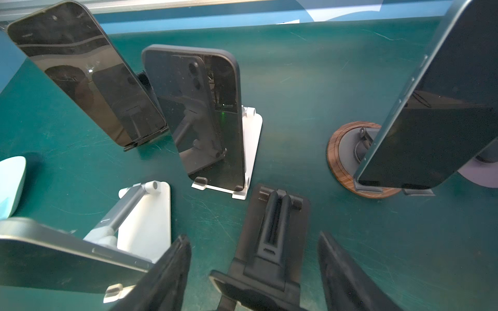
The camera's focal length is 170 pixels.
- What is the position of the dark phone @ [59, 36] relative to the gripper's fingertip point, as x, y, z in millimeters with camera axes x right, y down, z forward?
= (-183, -147, 74)
